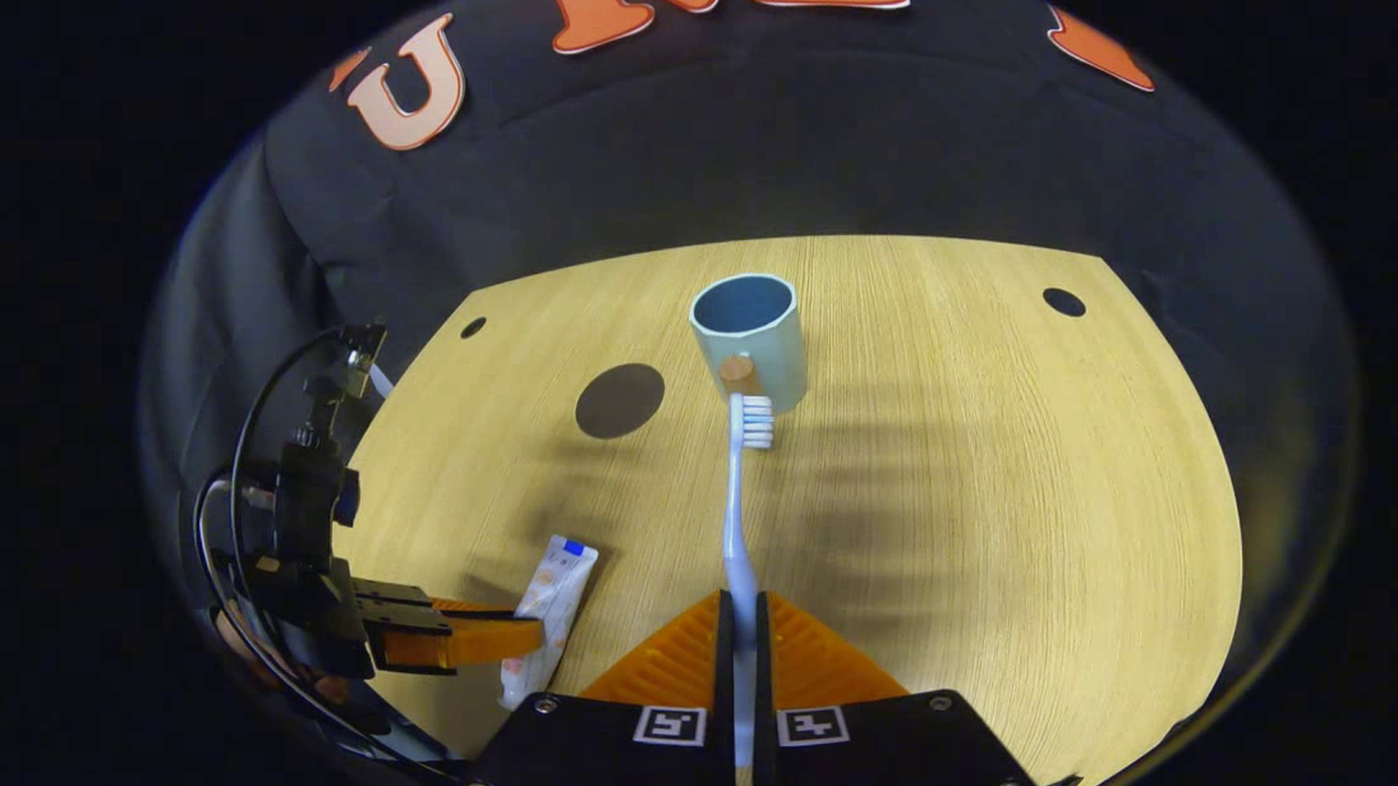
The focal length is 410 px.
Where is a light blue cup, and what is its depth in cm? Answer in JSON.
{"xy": [743, 311], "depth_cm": 31.8}
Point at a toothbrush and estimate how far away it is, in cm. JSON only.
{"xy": [749, 407], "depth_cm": 17.3}
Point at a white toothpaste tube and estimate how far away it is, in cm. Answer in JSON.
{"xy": [550, 602], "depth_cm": 22.6}
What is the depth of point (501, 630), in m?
0.180
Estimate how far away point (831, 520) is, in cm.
25.4
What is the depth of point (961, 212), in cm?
41.6
